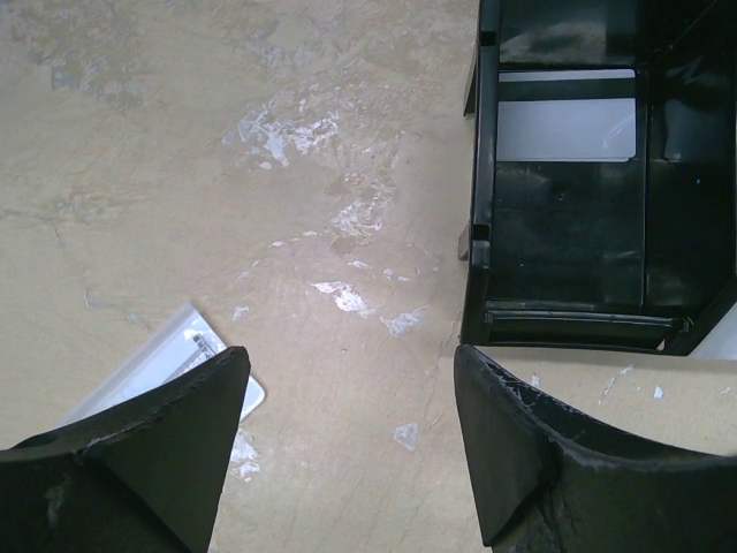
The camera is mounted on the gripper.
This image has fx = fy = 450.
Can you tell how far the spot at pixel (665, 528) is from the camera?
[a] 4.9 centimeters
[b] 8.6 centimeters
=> a
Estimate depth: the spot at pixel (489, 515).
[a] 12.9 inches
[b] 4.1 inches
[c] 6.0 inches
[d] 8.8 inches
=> b
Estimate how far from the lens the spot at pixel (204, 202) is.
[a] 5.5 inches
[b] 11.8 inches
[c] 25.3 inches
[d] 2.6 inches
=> b
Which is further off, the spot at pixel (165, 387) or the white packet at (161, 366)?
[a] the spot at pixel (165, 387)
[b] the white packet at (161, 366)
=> b
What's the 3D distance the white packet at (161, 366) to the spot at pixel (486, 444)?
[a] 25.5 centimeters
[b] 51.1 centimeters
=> a
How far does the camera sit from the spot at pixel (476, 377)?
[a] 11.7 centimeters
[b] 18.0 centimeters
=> a
